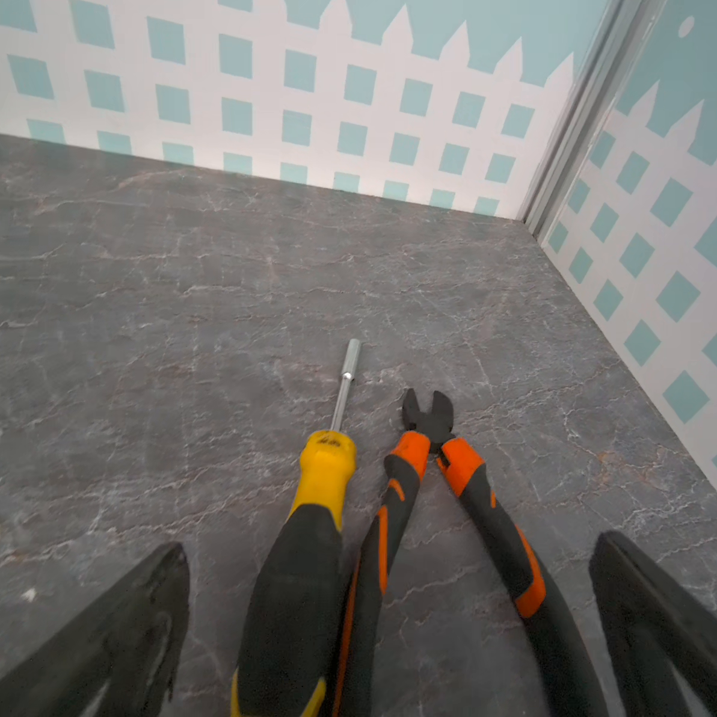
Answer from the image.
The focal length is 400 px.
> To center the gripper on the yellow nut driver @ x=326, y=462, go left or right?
Left.
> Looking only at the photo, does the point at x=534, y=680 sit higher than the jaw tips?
Nope.
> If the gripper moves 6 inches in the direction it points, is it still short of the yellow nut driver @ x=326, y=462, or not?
Nope.
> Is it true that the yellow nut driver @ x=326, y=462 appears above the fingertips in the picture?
Yep.
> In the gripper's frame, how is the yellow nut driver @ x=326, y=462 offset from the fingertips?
Left by 1.1 inches, down by 1.4 inches and forward by 3.0 inches.
